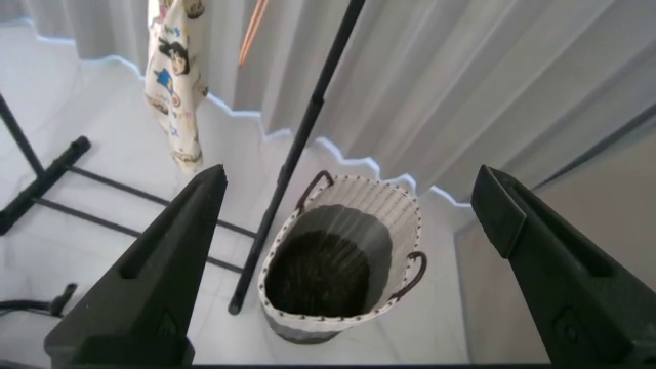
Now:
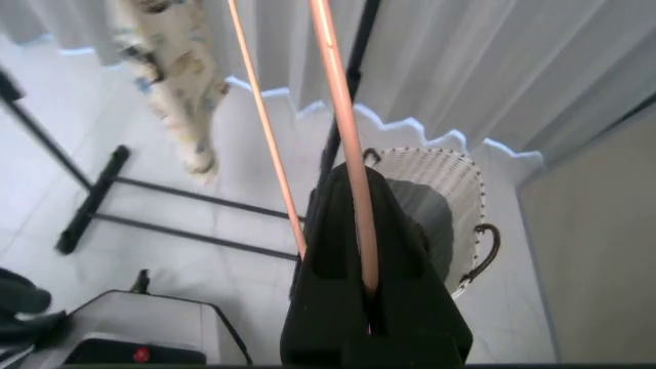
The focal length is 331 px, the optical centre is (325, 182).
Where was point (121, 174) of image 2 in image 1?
[76, 165]
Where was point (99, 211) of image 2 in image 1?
[45, 197]
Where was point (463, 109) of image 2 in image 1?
[415, 156]
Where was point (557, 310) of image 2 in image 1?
[478, 349]
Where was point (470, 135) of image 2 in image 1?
[420, 181]
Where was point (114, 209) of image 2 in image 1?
[61, 197]
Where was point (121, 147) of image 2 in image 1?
[82, 138]
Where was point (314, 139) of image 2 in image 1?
[276, 163]
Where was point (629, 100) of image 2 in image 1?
[550, 170]
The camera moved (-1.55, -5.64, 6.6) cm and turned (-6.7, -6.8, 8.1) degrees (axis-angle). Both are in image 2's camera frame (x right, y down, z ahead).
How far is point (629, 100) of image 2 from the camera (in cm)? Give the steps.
In image 1: (550, 170)
Lens distortion: too large to triangulate
Depth by eye ≈ 115.2 cm
